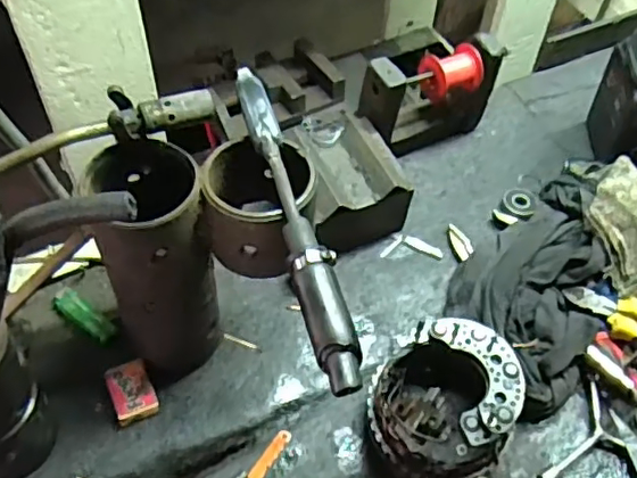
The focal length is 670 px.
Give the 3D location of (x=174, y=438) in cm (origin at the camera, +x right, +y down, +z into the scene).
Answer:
(-13.4, 18.5, 62.1)

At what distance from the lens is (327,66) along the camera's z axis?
1.084m

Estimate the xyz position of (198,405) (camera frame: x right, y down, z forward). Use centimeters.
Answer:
(-11.5, 16.0, 64.0)

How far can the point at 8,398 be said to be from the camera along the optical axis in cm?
50.8

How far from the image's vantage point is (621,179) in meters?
0.686

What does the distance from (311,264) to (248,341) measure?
252mm

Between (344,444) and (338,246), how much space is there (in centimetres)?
22.7

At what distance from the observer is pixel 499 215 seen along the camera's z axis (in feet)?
2.554

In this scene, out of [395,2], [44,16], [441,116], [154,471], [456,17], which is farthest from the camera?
[456,17]

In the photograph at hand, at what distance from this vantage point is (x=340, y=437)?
630mm

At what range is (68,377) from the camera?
633mm

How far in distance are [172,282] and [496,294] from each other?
31.4 cm

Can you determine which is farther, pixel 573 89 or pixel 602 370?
pixel 573 89

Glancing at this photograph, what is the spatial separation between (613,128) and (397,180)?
0.975 ft

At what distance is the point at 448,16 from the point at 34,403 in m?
1.754

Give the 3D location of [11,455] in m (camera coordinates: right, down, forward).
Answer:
(-0.258, 0.182, 0.561)

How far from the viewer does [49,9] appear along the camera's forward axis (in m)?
0.664

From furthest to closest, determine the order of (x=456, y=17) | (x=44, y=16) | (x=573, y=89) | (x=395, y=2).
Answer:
(x=456, y=17)
(x=395, y=2)
(x=573, y=89)
(x=44, y=16)

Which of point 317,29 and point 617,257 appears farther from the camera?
point 317,29

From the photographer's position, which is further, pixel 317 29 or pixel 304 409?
pixel 317 29

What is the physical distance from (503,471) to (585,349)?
0.143 metres

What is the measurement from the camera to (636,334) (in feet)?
2.079

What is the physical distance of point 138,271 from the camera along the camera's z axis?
0.522 m
